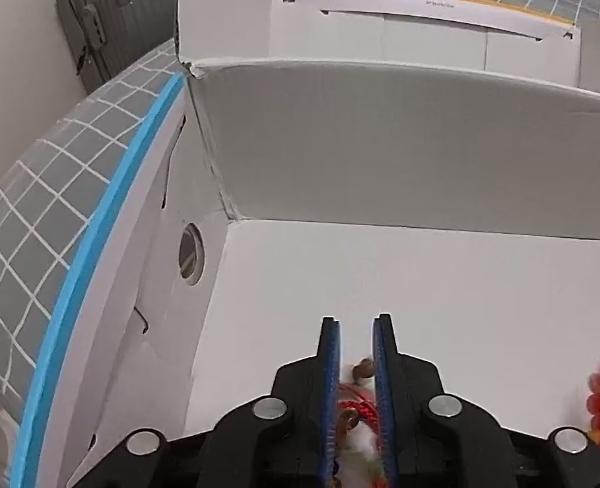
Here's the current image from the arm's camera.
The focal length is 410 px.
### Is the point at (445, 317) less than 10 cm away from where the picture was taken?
nope

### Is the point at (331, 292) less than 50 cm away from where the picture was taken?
yep

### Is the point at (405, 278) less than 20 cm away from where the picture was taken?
nope

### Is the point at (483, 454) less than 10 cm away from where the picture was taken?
yep

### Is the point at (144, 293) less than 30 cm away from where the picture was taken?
yep

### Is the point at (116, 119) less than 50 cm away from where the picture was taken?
yep

